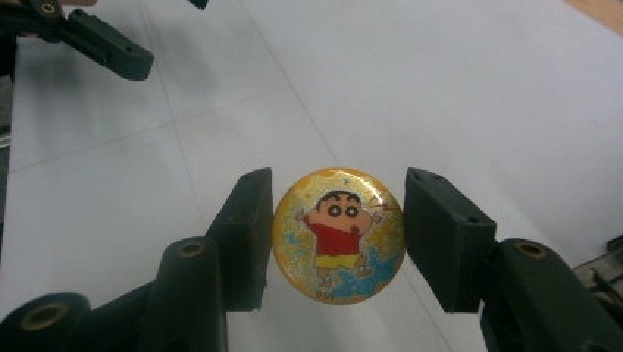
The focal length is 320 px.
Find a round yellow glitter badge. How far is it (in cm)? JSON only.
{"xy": [338, 233], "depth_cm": 8.5}
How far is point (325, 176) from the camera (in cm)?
8.8
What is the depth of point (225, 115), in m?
0.23
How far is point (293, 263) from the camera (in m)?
0.08
